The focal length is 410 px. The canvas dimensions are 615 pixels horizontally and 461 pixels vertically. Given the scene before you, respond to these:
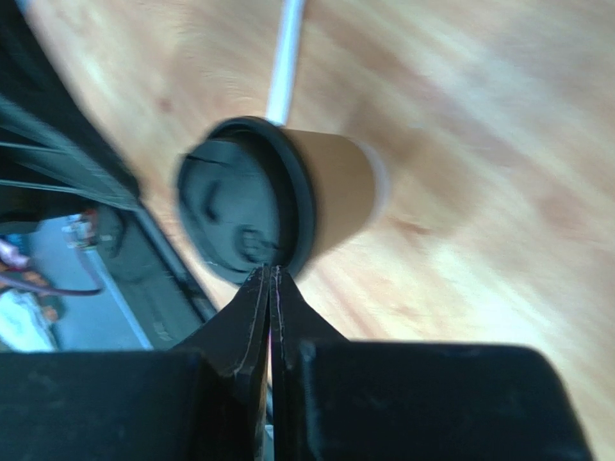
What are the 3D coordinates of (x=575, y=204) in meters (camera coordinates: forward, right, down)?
(0.200, 0.122, -0.012)

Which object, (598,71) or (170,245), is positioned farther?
(170,245)

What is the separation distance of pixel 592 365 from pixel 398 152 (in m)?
0.143

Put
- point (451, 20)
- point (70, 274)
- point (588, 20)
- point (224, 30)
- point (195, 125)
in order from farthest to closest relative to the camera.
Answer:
1. point (70, 274)
2. point (195, 125)
3. point (224, 30)
4. point (451, 20)
5. point (588, 20)

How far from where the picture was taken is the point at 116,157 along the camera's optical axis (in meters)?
0.173

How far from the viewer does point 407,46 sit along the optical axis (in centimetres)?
23.1

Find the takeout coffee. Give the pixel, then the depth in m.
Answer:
(278, 202), 0.179 m

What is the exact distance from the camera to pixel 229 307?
10.3cm

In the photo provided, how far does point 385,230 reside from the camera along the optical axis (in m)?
0.264

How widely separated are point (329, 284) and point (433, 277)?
0.078m

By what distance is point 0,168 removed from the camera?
0.584 ft

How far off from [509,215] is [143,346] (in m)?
0.457

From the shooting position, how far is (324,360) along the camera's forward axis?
0.034 meters

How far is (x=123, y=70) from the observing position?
1.371 feet

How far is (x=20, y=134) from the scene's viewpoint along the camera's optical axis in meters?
0.164

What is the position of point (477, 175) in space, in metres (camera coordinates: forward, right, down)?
(0.224, 0.088, -0.029)

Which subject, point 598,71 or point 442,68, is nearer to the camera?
point 598,71

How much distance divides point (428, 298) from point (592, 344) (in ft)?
0.263
